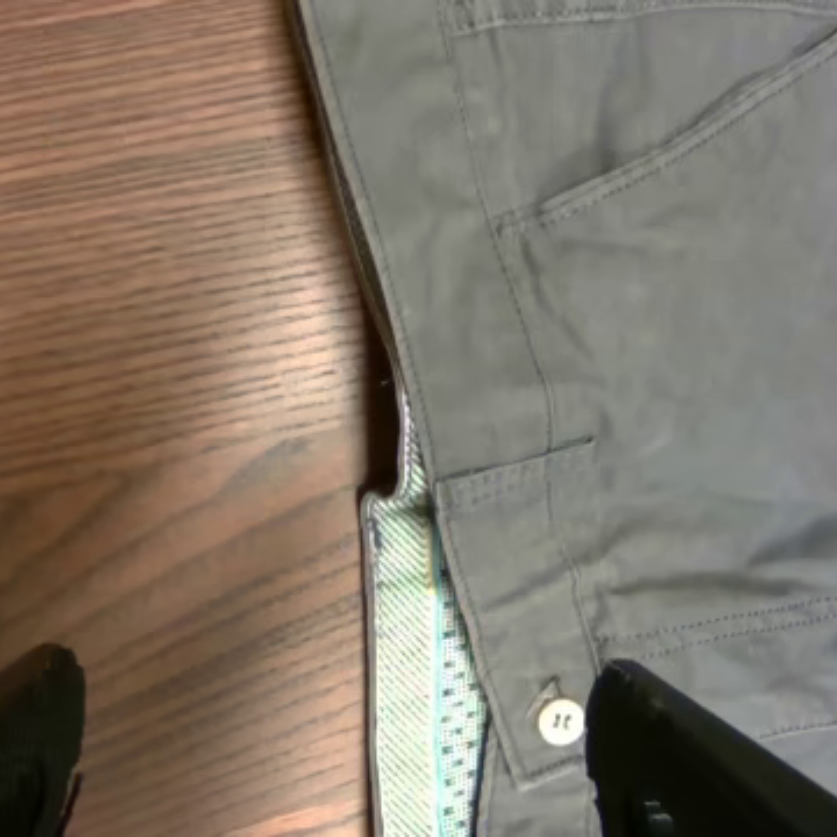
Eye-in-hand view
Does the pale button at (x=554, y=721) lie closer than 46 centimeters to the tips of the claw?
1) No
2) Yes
2) Yes

